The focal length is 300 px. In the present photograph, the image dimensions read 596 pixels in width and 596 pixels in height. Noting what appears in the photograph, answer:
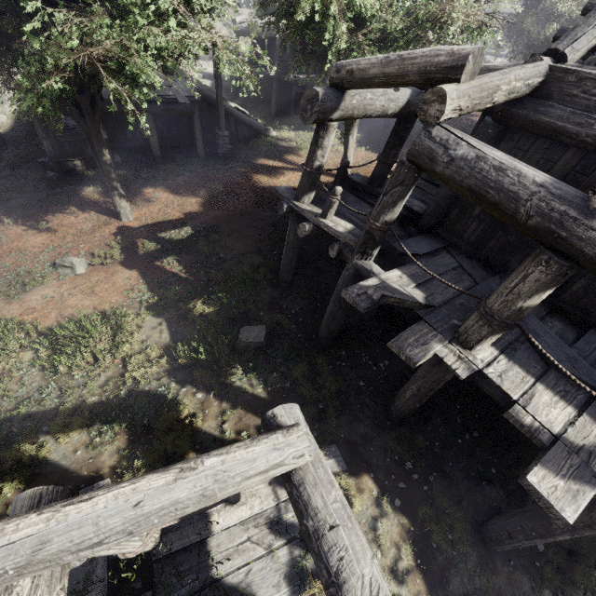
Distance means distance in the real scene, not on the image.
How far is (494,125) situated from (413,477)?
20.6ft

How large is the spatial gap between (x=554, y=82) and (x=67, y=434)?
32.7 feet

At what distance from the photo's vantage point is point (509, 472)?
5.51m

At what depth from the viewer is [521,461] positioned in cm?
562

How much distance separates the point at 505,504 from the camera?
211 inches

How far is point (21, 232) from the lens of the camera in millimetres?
10500

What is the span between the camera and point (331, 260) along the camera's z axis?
32.5 feet

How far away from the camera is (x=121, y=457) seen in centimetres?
542

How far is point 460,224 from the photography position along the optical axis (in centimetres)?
610

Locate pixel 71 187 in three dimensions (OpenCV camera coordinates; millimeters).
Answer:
(-9779, -4759, 12852)

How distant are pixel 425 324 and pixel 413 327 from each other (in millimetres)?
202

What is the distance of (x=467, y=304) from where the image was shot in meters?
4.96

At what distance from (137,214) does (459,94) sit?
38.1 feet

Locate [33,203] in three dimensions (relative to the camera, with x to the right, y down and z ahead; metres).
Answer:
(-10.60, -3.80, 11.97)

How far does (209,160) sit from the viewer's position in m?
15.8

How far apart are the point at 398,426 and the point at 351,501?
5.69ft

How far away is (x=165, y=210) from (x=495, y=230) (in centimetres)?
1133

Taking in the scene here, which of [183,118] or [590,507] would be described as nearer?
[590,507]

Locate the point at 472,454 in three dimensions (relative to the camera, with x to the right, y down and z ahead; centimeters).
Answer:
(334, 300, 570)

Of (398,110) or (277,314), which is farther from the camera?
(277,314)

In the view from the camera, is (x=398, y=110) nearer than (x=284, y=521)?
No

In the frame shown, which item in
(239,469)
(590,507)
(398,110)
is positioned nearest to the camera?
(239,469)

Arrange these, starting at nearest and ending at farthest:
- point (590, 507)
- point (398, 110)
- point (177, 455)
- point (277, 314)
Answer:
point (590, 507)
point (177, 455)
point (398, 110)
point (277, 314)
